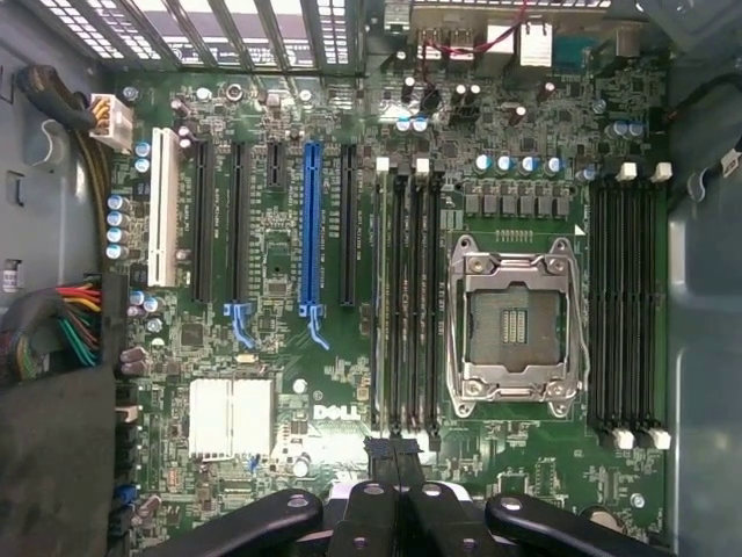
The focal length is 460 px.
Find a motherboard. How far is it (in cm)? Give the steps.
Pixel: (398, 252)
Opposite edges: (130, 300), (663, 290)
Apparent size = √((663 − 130)² + (300 − 290)²) = 533 px
Real size ≈ 30.7 cm
Depth = focal length × real size / apparent size = 460 × 30.7 / 533 = 26.5 cm
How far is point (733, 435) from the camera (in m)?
0.222
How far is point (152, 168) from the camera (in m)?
0.247
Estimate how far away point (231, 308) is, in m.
0.248
